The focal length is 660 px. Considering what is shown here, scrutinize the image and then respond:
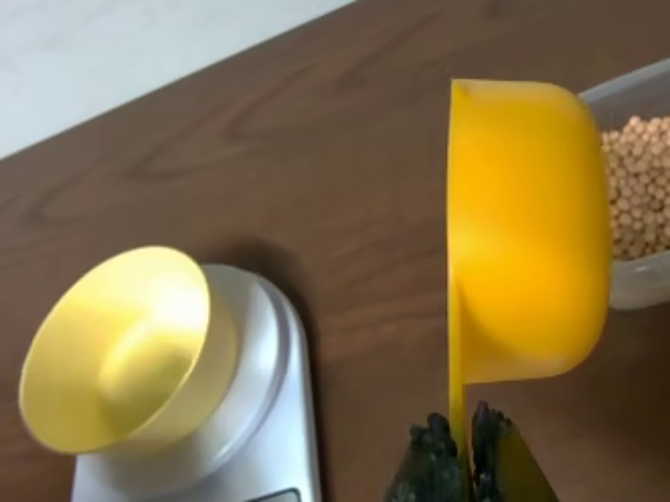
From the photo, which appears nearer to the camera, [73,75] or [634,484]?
[634,484]

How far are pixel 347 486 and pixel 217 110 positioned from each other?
36.8cm

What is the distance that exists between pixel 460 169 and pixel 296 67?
51.7 centimetres

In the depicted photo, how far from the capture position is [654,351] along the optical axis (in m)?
0.317

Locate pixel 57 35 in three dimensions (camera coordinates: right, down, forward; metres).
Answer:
(-0.233, -0.185, 0.609)

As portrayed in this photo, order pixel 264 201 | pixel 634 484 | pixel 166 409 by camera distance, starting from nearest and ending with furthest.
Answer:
1. pixel 634 484
2. pixel 166 409
3. pixel 264 201

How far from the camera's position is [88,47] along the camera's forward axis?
62.0cm

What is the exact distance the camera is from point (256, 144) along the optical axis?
21.78 inches

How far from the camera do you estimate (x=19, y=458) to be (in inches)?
18.79

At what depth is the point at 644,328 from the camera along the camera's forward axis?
326 mm

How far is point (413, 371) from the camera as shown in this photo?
1.235 feet

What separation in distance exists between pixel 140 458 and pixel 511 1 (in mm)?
423

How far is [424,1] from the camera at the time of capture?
0.566m

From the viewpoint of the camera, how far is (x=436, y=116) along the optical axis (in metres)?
0.480

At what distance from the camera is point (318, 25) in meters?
0.610

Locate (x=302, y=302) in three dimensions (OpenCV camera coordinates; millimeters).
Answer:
(-19, 34, 441)

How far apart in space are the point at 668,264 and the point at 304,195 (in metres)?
0.284

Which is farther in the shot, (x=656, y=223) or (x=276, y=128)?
(x=276, y=128)

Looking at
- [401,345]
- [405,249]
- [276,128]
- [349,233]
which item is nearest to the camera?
[401,345]

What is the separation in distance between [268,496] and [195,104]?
1.272 ft

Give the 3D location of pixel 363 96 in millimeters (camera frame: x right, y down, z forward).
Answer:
(25, -124, 529)

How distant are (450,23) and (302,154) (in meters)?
0.164

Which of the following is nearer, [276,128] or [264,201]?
[264,201]
